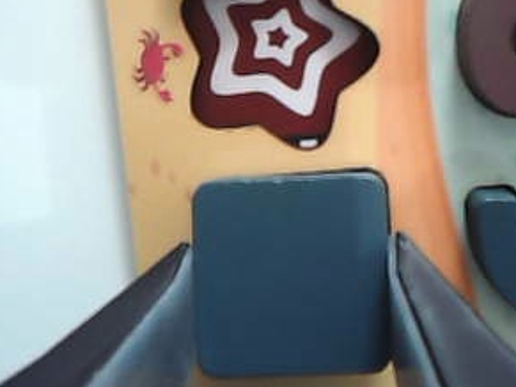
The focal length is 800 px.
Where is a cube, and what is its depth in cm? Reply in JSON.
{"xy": [289, 274], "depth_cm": 12.7}
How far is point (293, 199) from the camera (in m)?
0.126
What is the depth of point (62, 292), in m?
0.146
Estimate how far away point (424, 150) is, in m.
0.143
